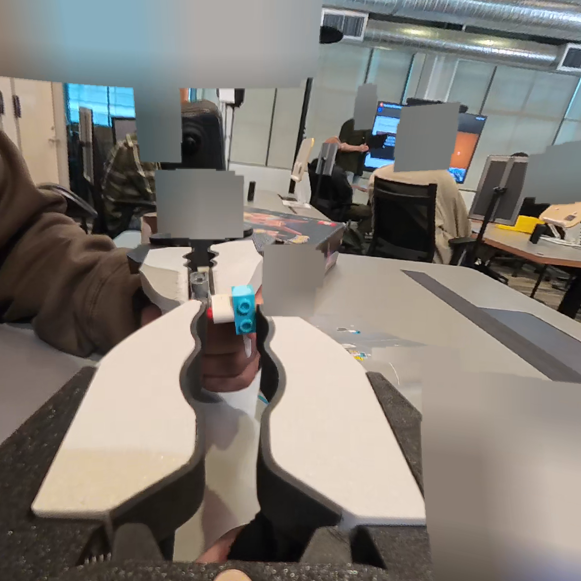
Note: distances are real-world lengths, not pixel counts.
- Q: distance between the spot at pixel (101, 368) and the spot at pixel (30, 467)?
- 1.2 inches
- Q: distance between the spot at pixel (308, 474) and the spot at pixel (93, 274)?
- 12.2 inches
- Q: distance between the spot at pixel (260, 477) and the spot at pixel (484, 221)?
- 90.1 inches
